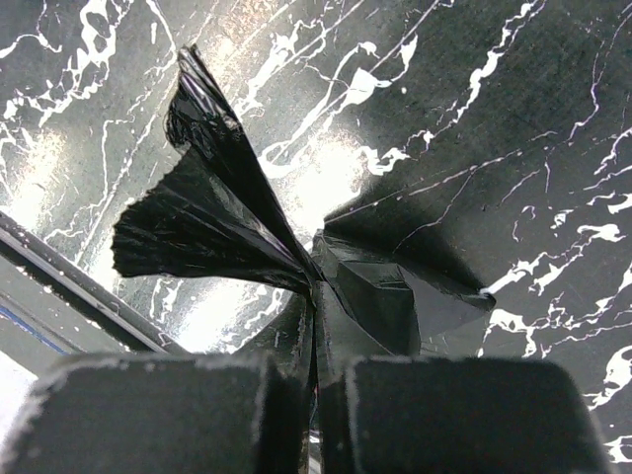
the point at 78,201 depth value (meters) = 0.287
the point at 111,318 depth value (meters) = 0.350
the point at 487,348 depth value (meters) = 0.265
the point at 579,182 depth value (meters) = 0.207
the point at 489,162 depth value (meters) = 0.213
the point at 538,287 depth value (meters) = 0.238
